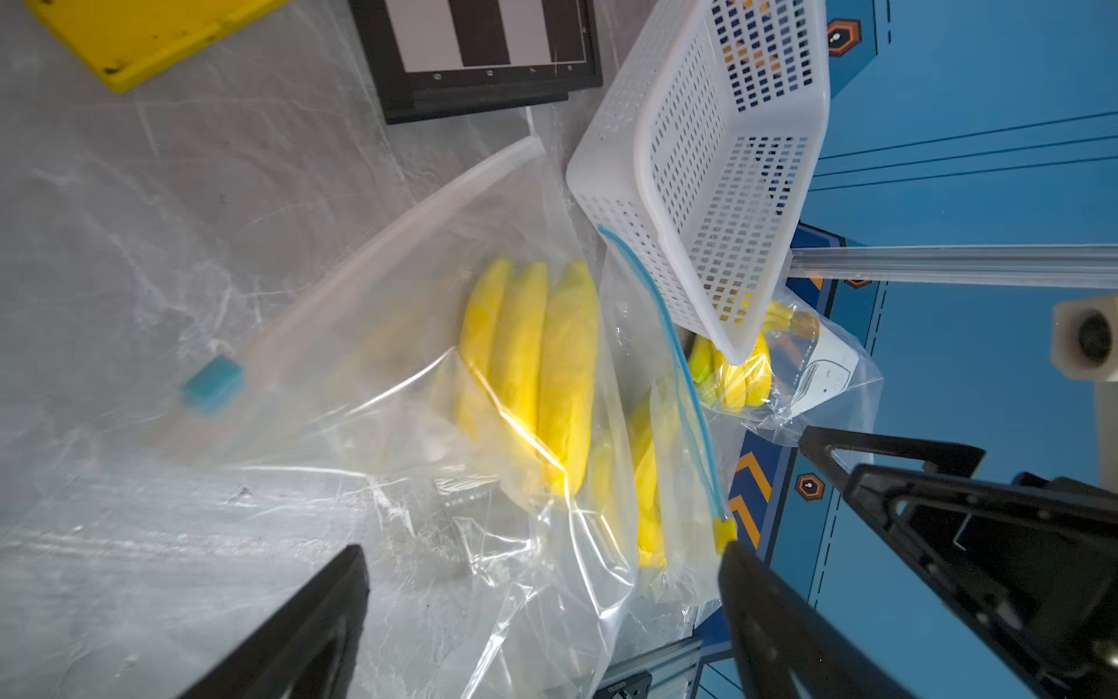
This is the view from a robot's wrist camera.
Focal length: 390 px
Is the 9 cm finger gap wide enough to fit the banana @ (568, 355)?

Yes.

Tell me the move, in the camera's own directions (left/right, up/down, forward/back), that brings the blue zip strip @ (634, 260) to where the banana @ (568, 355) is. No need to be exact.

Left by 6 cm; down by 7 cm; back by 9 cm.

